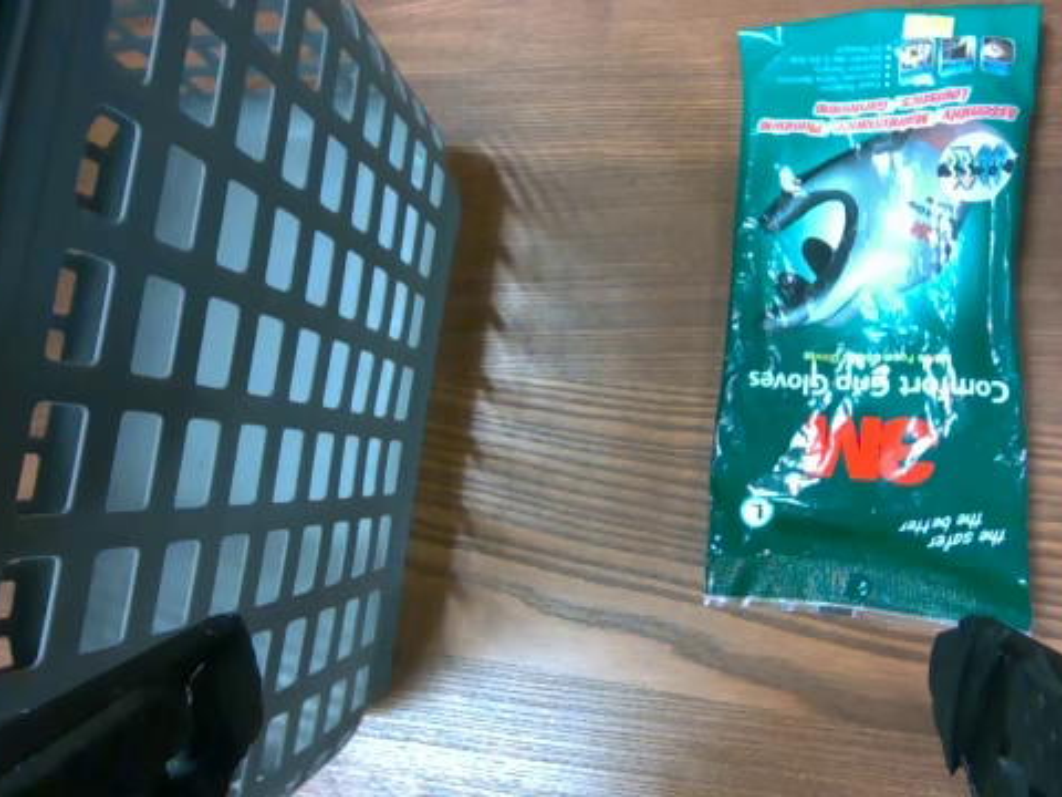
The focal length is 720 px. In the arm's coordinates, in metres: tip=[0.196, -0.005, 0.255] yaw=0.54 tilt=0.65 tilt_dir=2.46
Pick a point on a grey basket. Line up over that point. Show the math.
Grey basket: at (173, 284)
Spot straight below the gripper: (736, 549)
Gap right in the image ≈ -0.136 m
Gap up in the image ≈ 0.078 m
Image right, in the arm's axes = (cos(yaw), sin(yaw)) = (cos(0.54), sin(0.54)) = (0.858, 0.514)
Image up, in the arm's axes = (-sin(yaw), cos(yaw)) = (-0.514, 0.858)
Move = gap right × image right + gap up × image up = -0.136 × (0.858, 0.514) + 0.078 × (-0.514, 0.858) = (-0.157, -0.003) m
New position = tip + move = (0.196, -0.005) + (-0.157, -0.003) = (0.039, -0.008) m
Length of the move = √((-0.157)² + (-0.003)²) = 0.157 m
Lined up to begin with (within 0.02 m)? 0.157 ≥ 0.02, so no
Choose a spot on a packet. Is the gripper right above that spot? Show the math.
Packet: at (872, 432)
Spot straight below the gripper: (736, 549)
Gap right in the image ≈ 0.063 m
Gap up in the image ≈ 0.054 m
Image right, in the arm's axes = (cos(yaw), sin(yaw)) = (cos(0.54), sin(0.54)) = (0.858, 0.514)
Image up, in the arm's axes = (-sin(yaw), cos(yaw)) = (-0.514, 0.858)
Move = gap right × image right + gap up × image up = 0.063 × (0.858, 0.514) + 0.054 × (-0.514, 0.858) = (0.026, 0.079) m
New position = tip + move = (0.196, -0.005) + (0.026, 0.079) = (0.222, 0.074) m
Length of the move = √(0.026² + 0.079²) = 0.083 m
Lined up (within 0.02 m)? 0.083 ≥ 0.02, so no
